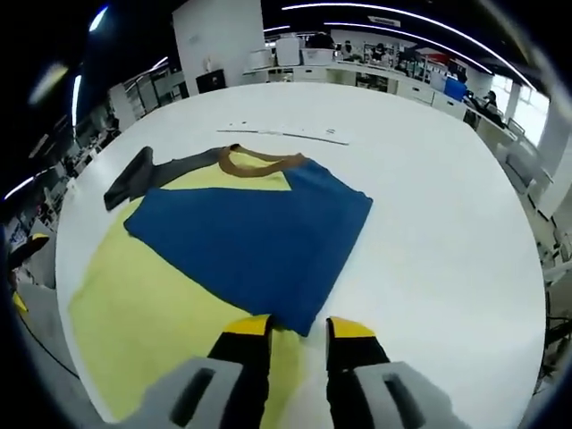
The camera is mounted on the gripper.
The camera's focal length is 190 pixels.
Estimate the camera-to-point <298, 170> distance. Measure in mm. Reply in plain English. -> Looking through the camera, point <298, 170> is about 224mm away.
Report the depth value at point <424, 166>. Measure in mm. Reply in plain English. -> Measured from the camera, point <424, 166> is 235mm away.
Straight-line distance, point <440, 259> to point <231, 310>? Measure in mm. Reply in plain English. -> The Euclidean distance from point <440, 259> to point <231, 310> measures 199mm.
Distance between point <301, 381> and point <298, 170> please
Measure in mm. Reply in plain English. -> Between point <301, 381> and point <298, 170>, the distance is 217mm.
